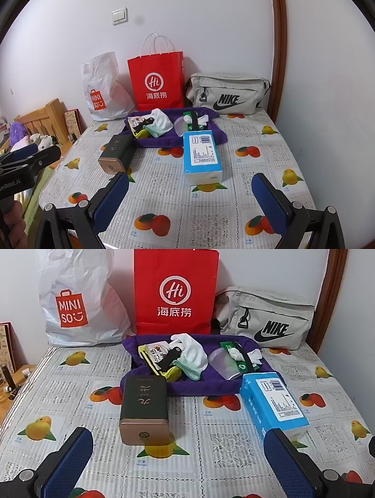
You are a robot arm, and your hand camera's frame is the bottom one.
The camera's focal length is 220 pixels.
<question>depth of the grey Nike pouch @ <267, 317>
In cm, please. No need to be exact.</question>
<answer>61cm.</answer>
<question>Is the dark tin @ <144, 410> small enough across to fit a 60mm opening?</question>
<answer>No.</answer>
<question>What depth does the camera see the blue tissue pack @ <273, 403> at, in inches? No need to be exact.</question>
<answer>15in.</answer>
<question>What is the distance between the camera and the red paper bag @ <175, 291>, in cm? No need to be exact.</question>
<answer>57cm.</answer>
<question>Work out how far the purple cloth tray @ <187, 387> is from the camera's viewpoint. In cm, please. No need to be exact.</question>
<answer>45cm.</answer>
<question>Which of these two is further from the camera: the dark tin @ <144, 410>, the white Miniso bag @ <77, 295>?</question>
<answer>The white Miniso bag.</answer>
